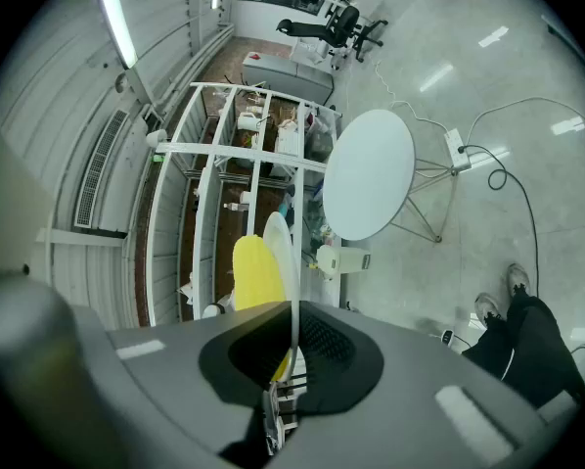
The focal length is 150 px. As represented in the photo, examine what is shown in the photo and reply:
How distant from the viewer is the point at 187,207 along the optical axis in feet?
5.20

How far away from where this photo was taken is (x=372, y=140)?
0.41m

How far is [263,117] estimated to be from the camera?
128.6 cm

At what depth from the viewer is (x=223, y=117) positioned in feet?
3.85

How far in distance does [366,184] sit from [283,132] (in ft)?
4.41

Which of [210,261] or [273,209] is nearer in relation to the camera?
[210,261]

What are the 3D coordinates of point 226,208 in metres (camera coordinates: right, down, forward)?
(-0.828, -0.327, 1.748)

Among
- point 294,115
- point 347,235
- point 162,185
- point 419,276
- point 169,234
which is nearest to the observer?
point 347,235

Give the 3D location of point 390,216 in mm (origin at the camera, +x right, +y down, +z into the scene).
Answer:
(258, -45, 343)

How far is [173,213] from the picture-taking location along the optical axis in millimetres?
1338

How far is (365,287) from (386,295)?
0.24 m

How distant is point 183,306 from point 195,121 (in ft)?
7.40

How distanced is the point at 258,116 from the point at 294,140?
1.847 ft

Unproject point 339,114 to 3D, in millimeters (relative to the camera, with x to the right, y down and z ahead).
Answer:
(632, -1617, 1590)

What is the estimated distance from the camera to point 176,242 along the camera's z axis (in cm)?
146.8

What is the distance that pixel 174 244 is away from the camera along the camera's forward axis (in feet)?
4.67

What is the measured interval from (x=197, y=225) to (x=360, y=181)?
1.16 m

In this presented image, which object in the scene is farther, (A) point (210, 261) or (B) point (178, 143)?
(A) point (210, 261)

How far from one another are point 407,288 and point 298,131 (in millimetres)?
1756

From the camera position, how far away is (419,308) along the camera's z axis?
706 mm

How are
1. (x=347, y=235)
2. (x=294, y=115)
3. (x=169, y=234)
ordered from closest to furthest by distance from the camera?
(x=347, y=235), (x=169, y=234), (x=294, y=115)

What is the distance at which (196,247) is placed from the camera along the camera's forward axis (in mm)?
1048

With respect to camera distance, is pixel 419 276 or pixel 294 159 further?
pixel 294 159
